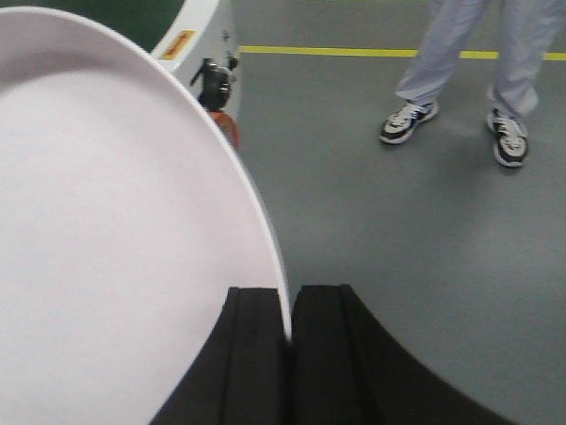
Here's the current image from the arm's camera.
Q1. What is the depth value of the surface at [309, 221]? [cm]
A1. 150.0 centimeters.

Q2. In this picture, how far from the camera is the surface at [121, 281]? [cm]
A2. It's roughly 15.5 centimeters from the lens.

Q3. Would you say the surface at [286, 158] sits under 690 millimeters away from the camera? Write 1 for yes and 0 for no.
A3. 0

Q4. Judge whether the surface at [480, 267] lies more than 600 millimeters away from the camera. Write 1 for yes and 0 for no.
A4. 1

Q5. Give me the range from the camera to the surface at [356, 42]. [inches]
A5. Close to 82.9 inches.

